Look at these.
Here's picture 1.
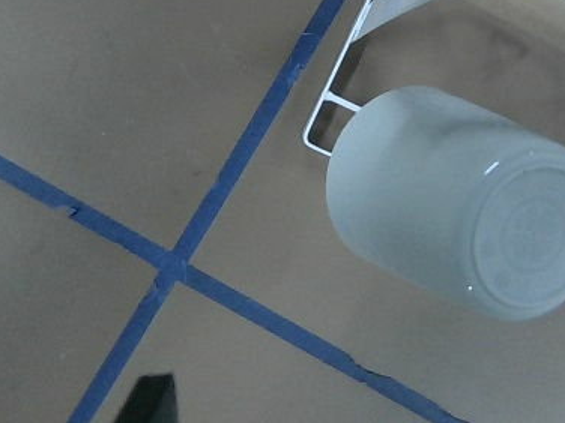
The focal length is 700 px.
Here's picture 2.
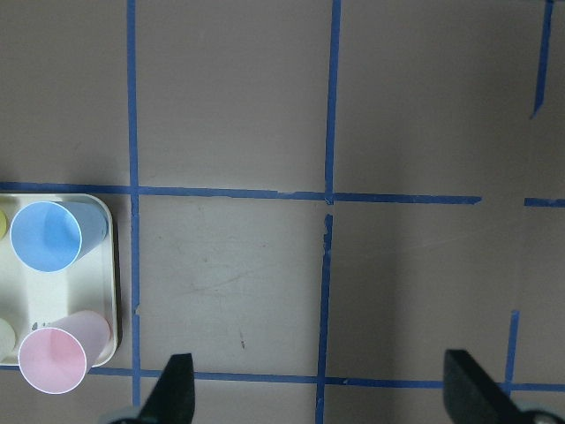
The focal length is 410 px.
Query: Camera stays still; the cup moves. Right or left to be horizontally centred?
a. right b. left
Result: a
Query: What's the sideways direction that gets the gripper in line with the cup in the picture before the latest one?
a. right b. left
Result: a
